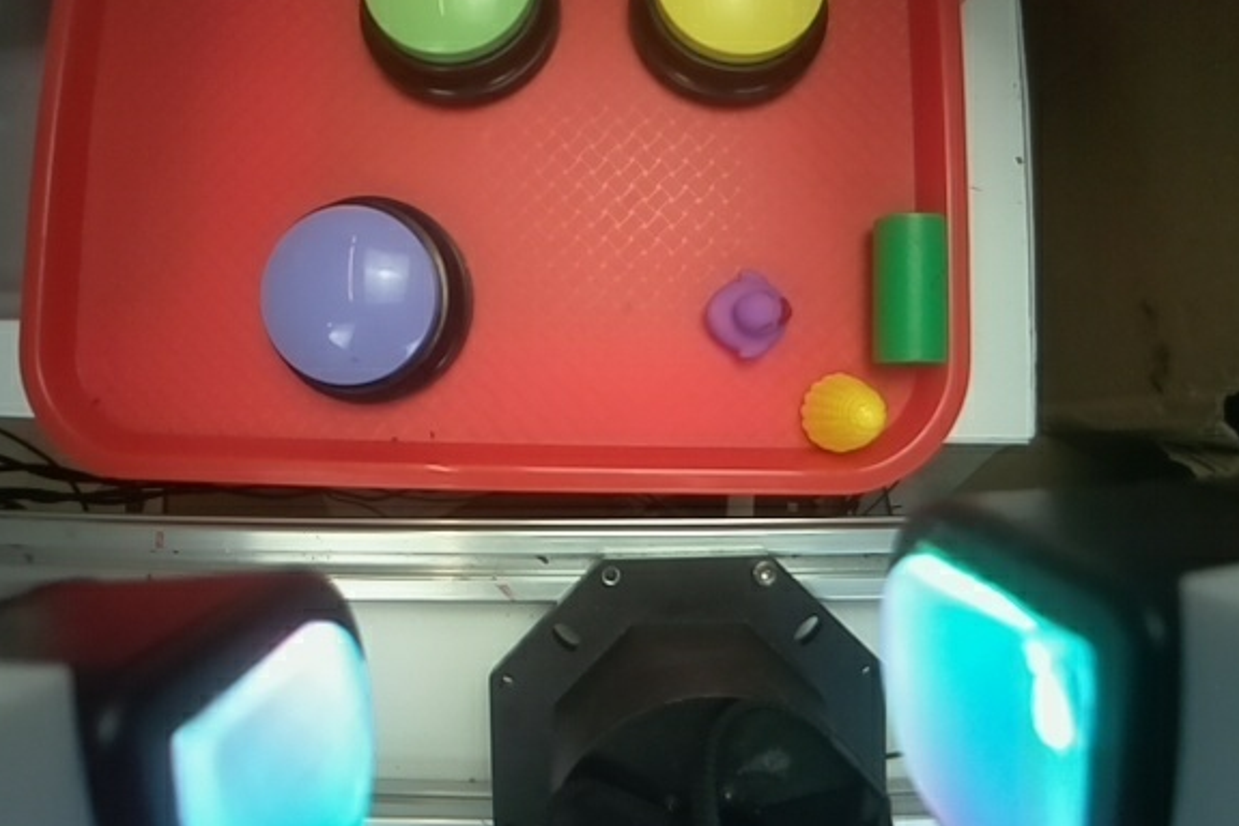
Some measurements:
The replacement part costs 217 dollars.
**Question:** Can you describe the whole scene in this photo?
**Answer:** A red tray holds three dome-shaped push buttons in green, yellow and bluish purple, along with a green cylinder, a small purple toy and a yellow shell-shaped object. Below the tray are metal rails and a dark mounting plate, with two blurry gripper fingers at the lower corners.

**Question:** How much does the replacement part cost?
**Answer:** 217 dollars

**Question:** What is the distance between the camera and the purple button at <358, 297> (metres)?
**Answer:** Roughly 0.274 m.

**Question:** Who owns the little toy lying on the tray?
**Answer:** The photo can't tell me who owns it.

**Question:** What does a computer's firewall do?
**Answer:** It monitors network traffic and blocks connections that aren't allowed.

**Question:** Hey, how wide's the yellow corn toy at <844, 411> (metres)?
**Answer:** About 0.035 m, judging by the image.

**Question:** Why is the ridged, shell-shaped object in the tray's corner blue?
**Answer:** It isn't blue; the ridged, shell-shaped object is yellow.

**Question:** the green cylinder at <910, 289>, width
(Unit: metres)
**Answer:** I'd estimate 0.029 m.

